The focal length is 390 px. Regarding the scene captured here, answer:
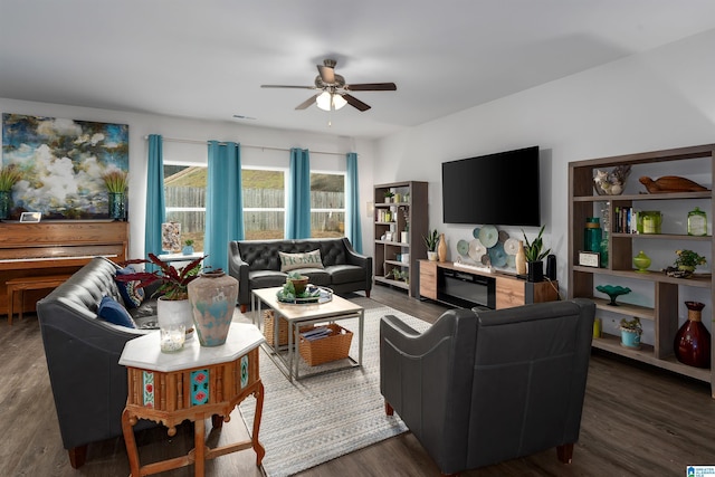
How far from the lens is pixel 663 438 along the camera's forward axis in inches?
89.4

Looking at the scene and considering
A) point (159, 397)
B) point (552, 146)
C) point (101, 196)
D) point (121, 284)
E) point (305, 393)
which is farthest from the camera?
point (101, 196)

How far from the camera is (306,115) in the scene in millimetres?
5680

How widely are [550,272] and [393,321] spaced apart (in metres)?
2.68

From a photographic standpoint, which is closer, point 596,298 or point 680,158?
point 680,158

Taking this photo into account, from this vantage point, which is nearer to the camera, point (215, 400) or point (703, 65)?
point (215, 400)

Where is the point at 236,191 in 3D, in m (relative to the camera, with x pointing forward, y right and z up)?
(6.18, -1.93, 0.75)

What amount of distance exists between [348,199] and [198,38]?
4.39m

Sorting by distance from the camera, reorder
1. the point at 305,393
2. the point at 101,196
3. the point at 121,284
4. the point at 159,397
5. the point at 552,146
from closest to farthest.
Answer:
the point at 159,397
the point at 305,393
the point at 121,284
the point at 552,146
the point at 101,196

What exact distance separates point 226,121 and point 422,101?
312 cm

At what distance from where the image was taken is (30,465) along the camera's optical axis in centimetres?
200

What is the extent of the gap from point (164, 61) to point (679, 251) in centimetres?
486

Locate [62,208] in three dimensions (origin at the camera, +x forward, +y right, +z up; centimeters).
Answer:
(514, -392, 40)

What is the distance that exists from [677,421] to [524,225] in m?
2.47

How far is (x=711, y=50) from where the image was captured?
3.10 m

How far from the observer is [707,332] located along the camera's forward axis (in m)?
2.96

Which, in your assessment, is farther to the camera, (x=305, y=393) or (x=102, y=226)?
(x=102, y=226)

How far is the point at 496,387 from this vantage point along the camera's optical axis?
1.71 metres

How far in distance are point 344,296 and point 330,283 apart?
1.79 feet

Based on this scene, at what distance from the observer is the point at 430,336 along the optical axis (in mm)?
1806

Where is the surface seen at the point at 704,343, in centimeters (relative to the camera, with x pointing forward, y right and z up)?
(294, 263, -80)

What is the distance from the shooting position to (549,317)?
1.73m

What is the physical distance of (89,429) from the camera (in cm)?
191
